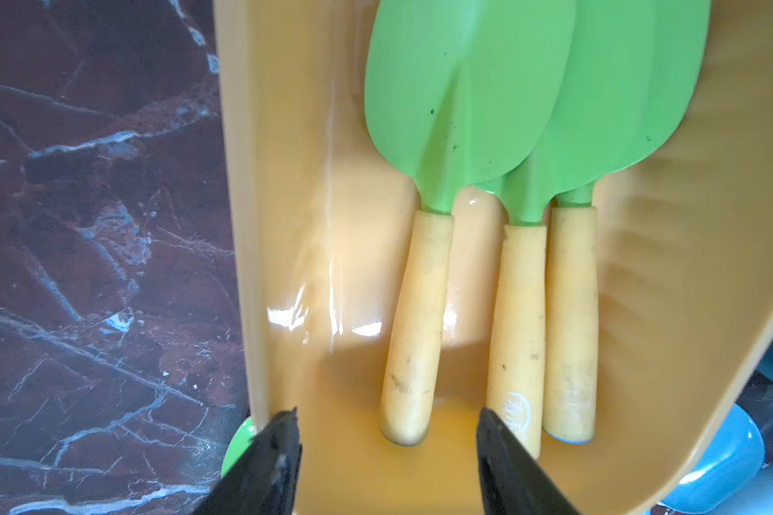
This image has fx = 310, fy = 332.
[request] Can u tell how long the yellow handle @ (419, 322) is
Don't use digits.
[reply] Ten centimetres.
[request] Please identify which of the lime-green shovel @ (464, 72) and the yellow handle @ (419, 322) is nearest the camera.
[reply] The lime-green shovel.
[request] need width of the yellow handle @ (419, 322)
Don't use digits.
[reply] Two centimetres.
